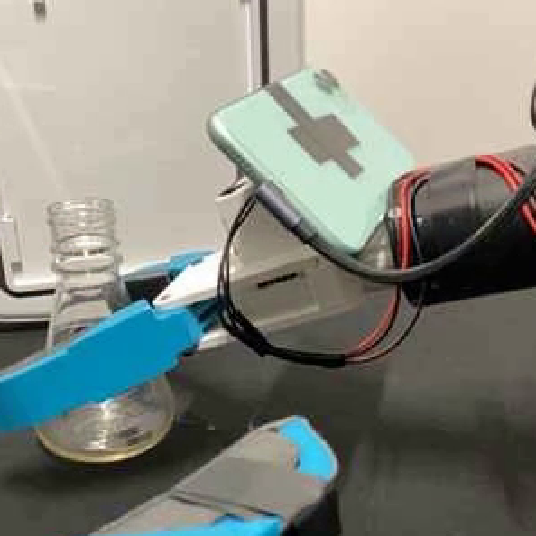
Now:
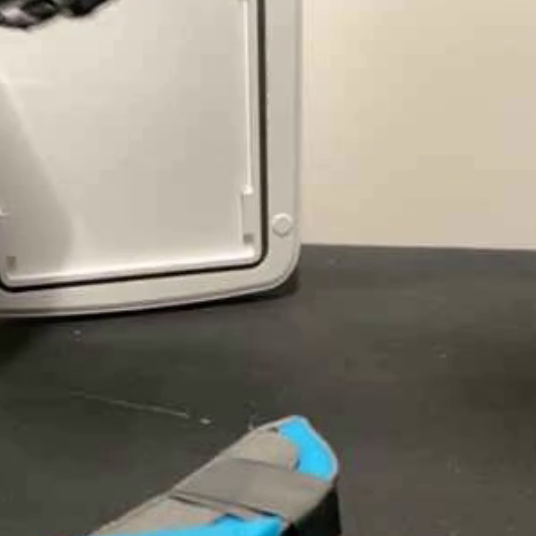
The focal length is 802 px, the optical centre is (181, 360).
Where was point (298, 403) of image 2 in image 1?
[303, 405]
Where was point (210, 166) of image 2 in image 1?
[214, 170]
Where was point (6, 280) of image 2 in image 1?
[12, 285]
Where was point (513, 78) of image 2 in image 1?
[517, 79]
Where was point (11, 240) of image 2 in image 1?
[17, 245]
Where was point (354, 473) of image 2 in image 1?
[359, 475]
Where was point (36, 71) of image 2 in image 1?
[41, 77]
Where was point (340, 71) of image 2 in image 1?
[343, 74]
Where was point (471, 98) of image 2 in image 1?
[475, 99]
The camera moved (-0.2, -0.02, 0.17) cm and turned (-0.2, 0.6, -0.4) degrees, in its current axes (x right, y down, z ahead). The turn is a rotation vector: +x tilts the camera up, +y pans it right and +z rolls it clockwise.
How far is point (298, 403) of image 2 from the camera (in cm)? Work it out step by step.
Same point in image 1: (303, 405)
Lens distortion: small
With the camera's turn undone = (303, 405) rotated by (0.2, -0.6, 0.4) degrees = (294, 403)
Shift in x = 294 - 298 = -4 px, too small to triangulate
Depth ~ 47.7 cm
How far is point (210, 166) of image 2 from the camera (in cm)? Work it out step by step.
Same point in image 1: (214, 170)
Lens distortion: small
With the camera's turn undone = (214, 170) rotated by (0.2, -0.6, 0.4) degrees = (207, 167)
Shift in x = 207 - 210 = -3 px, too small to triangulate
Depth ~ 59.8 cm
